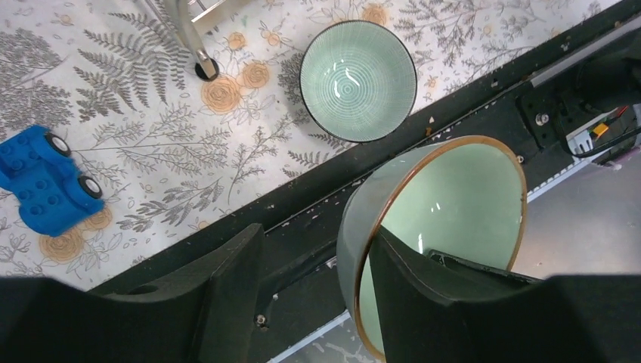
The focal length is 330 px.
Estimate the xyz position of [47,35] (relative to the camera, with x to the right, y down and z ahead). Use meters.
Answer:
(-0.263, -0.144, 0.309)

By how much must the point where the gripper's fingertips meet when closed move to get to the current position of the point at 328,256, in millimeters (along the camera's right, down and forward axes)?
(9, 60, 208)

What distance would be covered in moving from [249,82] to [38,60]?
19.9cm

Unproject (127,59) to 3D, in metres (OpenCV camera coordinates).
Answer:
(-0.194, -0.125, 0.320)

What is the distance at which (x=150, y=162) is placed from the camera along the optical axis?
32.7 cm

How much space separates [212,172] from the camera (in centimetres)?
33.7

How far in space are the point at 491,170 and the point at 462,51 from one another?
0.867ft

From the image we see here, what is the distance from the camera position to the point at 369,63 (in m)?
0.329

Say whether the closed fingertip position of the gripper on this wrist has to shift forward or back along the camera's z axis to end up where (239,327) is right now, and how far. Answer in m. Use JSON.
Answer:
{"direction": "back", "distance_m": 0.049}

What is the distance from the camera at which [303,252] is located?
0.354 metres

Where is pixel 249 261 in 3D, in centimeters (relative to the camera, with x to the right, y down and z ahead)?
(-2.5, 2.7, 11.4)

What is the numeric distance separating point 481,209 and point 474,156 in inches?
1.51

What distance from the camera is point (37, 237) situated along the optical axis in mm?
313

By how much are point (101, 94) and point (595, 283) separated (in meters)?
0.389

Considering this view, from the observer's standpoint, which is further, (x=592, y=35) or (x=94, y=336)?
(x=592, y=35)

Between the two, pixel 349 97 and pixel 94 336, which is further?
pixel 349 97

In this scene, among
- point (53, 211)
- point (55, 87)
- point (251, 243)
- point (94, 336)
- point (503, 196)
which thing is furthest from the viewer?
point (55, 87)

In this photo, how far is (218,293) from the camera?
0.261ft

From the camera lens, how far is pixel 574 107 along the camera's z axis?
38.8cm

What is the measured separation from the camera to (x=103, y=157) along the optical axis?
320 mm

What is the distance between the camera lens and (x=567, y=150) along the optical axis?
0.390m

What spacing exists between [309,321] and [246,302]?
0.268 meters

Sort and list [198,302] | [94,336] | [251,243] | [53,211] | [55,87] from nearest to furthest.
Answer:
1. [94,336]
2. [198,302]
3. [251,243]
4. [53,211]
5. [55,87]

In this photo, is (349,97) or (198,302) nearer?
(198,302)

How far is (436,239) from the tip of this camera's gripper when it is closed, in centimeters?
9.2

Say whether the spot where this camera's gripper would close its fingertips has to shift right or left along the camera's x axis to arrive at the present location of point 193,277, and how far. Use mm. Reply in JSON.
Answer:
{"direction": "left", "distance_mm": 31}

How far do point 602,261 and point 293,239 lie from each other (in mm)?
396
